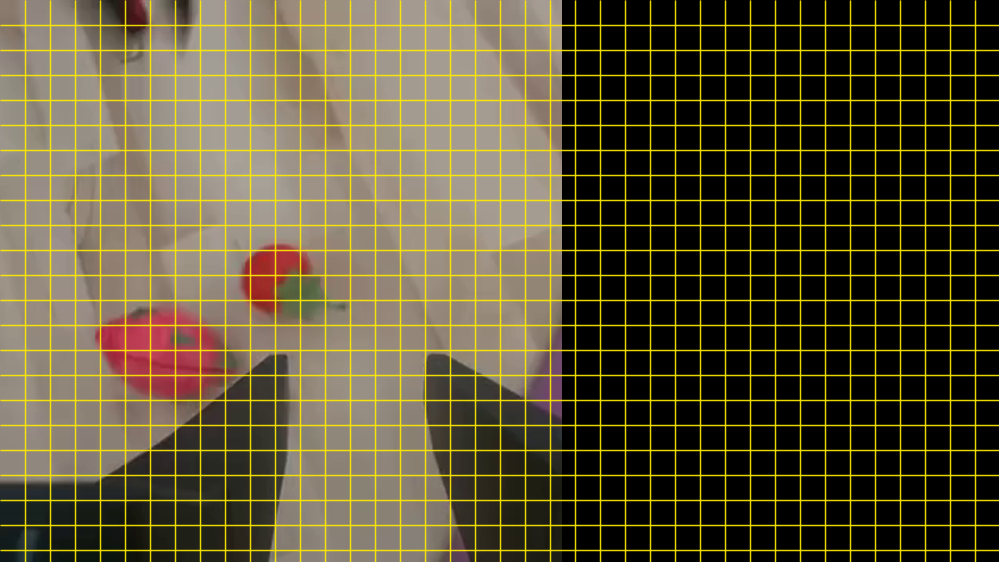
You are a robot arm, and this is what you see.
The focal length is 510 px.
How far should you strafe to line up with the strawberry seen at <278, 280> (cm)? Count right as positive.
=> -3.1
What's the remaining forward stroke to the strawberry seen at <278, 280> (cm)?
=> 15.5
